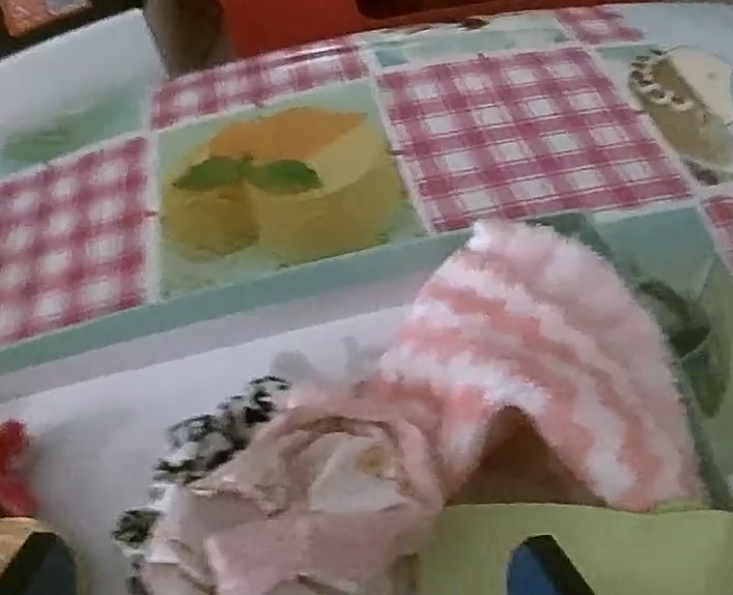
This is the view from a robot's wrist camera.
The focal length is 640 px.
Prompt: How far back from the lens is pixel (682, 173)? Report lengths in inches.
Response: 10

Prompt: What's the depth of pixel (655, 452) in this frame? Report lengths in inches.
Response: 6

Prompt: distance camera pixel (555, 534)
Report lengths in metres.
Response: 0.15

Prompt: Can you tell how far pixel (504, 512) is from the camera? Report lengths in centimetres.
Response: 15

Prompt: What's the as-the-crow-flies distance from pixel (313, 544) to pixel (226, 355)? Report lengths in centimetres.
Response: 12

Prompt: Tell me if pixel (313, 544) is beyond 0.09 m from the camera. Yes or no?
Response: yes

